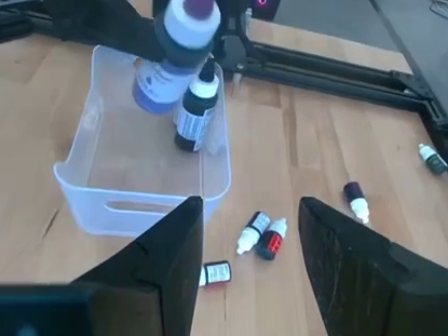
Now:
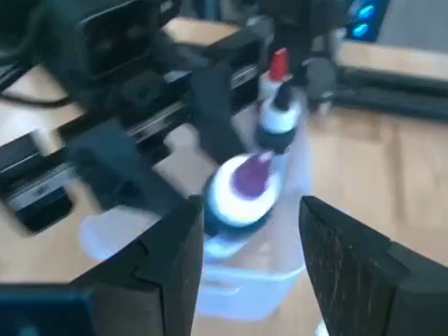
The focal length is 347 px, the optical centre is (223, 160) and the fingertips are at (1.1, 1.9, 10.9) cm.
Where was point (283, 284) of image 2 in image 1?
[208, 205]
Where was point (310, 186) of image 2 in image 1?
[228, 141]
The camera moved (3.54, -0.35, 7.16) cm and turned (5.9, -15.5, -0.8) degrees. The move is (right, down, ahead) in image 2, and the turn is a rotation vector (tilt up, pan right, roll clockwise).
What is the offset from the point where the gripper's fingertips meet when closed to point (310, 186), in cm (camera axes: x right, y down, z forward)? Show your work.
Match in image 1: (228, 141)
Lens distortion: small
With the camera's turn undone = (228, 141) rotated by (-5.9, 15.5, 0.8) degrees = (325, 178)
Shift in x = 325 - 310 = 15 px
Pixels from centre = 325 - 223 = 102 px
Depth = (focal length * move right - pixels from centre * move ahead) / shift = (347 * 3.54 - 102 * 7.16) / 15 = (1228.38 - 730.32) / 15 = 498.06 / 15 = 33.2 cm
Right of the camera = (x - centre x) * depth / focal length = (310 - 223) * 33.2 / 347 = 8.3 cm
Down from the camera = (y - centre y) * depth / focal length = (186 - 160) * 33.2 / 347 = 2.5 cm
From the fingertips = (right, down, depth) - fingertips = (8.3, 2.5, 33.2) - (1.1, 1.9, 10.9) = (7.2, 0.6, 22.3) cm
Between the fingers? no
